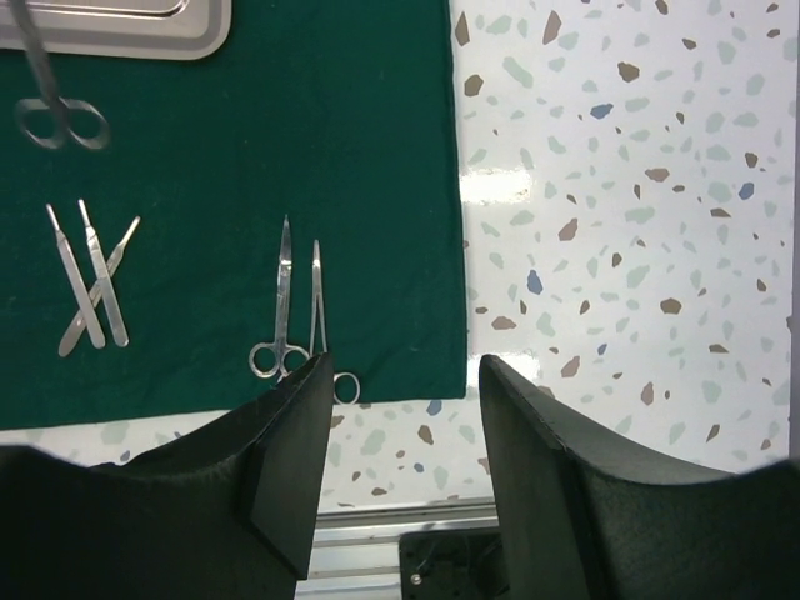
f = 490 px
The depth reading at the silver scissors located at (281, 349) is 41.7 centimeters.
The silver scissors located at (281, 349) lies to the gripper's left.
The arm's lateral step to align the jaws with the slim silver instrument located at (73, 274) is 28.1 centimeters left.
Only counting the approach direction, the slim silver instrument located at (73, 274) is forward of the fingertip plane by 20.0 centimeters.
